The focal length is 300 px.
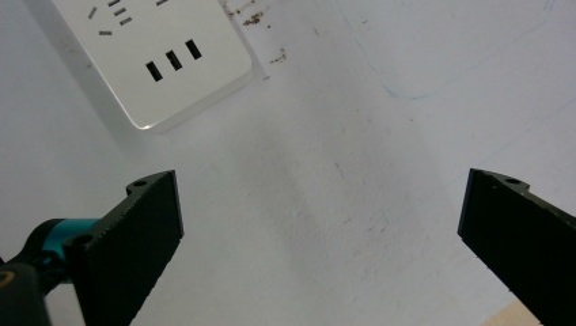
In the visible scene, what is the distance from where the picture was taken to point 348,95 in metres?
0.22

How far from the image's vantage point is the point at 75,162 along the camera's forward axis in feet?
0.67

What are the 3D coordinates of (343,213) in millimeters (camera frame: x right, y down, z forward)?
(43, 39, 228)

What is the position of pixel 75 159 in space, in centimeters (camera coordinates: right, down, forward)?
(-14.8, -0.3, 20.5)

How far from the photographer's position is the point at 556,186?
244 millimetres

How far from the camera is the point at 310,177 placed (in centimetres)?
22.4

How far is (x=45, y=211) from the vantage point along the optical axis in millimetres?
205

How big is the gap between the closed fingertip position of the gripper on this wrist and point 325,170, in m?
0.11

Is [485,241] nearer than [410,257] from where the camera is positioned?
Yes

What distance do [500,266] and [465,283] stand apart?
196 millimetres

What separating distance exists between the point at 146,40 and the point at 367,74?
0.508ft

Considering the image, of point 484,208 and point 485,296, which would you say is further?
point 485,296

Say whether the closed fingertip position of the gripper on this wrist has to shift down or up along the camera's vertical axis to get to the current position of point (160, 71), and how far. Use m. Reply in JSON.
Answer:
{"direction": "up", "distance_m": 0.065}

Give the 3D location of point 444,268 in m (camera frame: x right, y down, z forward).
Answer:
(0.129, 0.085, 0.239)

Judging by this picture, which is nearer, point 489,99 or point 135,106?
point 135,106

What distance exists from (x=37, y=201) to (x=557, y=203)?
1.322ft

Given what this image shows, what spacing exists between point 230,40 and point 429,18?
0.16m

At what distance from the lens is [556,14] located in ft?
0.78

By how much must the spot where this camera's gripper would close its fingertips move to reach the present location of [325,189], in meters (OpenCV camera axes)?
(0.020, 0.012, 0.113)

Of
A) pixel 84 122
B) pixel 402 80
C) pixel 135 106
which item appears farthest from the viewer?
pixel 402 80

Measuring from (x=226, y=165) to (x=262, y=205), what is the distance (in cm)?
4.1

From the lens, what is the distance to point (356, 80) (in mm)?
224

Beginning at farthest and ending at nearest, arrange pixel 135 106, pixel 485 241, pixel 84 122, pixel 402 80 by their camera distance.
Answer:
pixel 402 80 → pixel 84 122 → pixel 135 106 → pixel 485 241

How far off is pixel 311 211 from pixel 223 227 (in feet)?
0.22

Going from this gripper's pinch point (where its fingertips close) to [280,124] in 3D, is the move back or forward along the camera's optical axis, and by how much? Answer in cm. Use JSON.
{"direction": "forward", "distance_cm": 10.7}

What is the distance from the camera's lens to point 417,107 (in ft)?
0.76

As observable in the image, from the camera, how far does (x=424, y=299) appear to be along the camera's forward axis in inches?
9.38
